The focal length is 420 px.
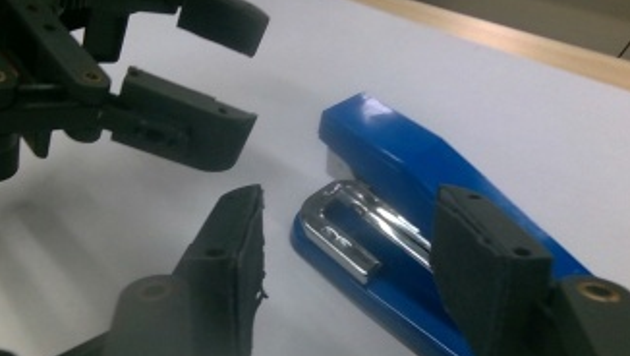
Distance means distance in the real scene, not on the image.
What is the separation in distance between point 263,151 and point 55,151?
12.5 centimetres

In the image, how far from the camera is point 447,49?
12.97 inches

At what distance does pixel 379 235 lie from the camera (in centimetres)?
16.0

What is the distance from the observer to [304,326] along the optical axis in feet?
0.510

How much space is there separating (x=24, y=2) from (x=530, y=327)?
0.498 feet

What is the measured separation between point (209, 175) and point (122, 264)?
64 mm

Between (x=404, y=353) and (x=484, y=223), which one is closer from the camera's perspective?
(x=484, y=223)

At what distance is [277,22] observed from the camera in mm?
383

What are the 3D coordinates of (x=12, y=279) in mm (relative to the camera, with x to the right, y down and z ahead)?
(-130, 44, 176)

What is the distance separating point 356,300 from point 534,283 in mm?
102

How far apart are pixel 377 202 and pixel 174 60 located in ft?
0.786

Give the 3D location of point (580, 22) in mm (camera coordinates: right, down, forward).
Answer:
(744, -436, 1190)

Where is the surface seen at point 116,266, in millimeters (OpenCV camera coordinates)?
(-86, 38, 180)

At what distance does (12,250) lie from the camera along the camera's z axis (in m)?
0.189

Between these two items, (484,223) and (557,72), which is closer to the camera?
(484,223)

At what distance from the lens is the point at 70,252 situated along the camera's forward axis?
186mm

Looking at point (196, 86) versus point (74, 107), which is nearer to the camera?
point (74, 107)

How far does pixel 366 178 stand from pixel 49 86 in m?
0.100

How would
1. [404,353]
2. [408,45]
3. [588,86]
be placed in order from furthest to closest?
[408,45]
[588,86]
[404,353]

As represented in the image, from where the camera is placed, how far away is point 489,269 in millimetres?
68

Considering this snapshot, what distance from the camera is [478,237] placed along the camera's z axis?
0.072 m

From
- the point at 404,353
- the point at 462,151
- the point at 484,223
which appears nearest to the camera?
the point at 484,223

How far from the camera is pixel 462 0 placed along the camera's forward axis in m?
1.393
